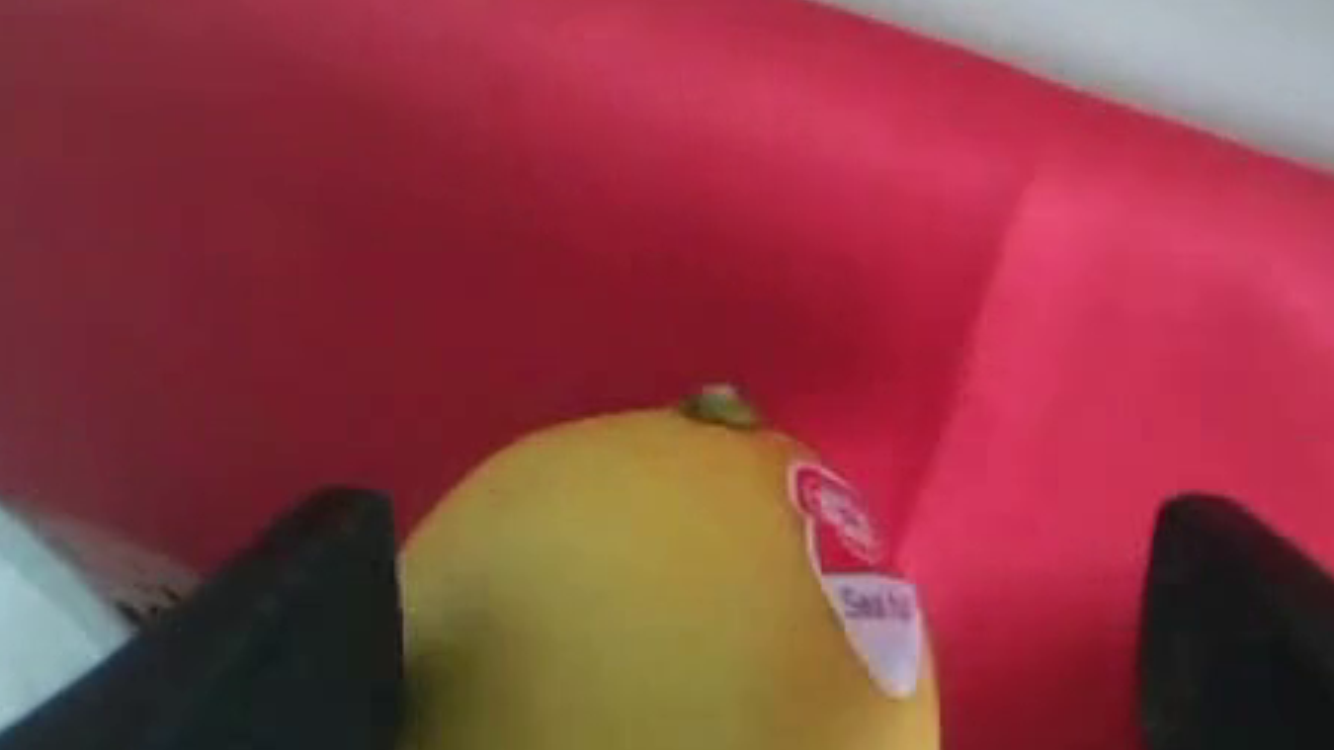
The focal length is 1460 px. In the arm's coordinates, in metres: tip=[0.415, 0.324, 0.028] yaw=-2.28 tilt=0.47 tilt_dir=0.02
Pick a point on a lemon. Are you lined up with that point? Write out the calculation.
Lemon: at (671, 742)
Spot straight below the gripper: (792, 600)
Error right in the image ≈ -0.006 m
Error up in the image ≈ -0.009 m
Image right, in the arm's axes = (cos(yaw), sin(yaw)) = (cos(-2.28), sin(-2.28)) = (-0.651, -0.759)
Image up, in the arm's axes = (-sin(yaw), cos(yaw)) = (0.759, -0.651)
Move = error right * image right + error up * image up = -0.006 * (-0.651, -0.759) + (-0.009) * (0.759, -0.651) = (-0.003, 0.010) m
Goal = tip + move = (0.415, 0.324) + (-0.003, 0.010) = (0.412, 0.334) m
Distance to move = sqrt((-0.003)^2 + 0.010^2) = 0.010 m
Lined up (within 0.02 m)? 0.010 < 0.02, so yes
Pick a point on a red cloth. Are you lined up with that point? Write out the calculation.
Red cloth: at (271, 164)
Spot straight below the gripper: (792, 600)
Error right in the image ≈ -0.080 m
Error up in the image ≈ 0.036 m
Image right, in the arm's axes = (cos(yaw), sin(yaw)) = (cos(-2.28), sin(-2.28)) = (-0.651, -0.759)
Image up, in the arm's axes = (-sin(yaw), cos(yaw)) = (0.759, -0.651)
Move = error right * image right + error up * image up = -0.080 * (-0.651, -0.759) + 0.036 * (0.759, -0.651) = (0.079, 0.037) m
Goal = tip + move = (0.415, 0.324) + (0.079, 0.037) = (0.494, 0.361) m
Distance to move = sqrt(0.079^2 + 0.037^2) = 0.087 m
Lined up (within 0.02 m)? 0.087 >= 0.02, so no
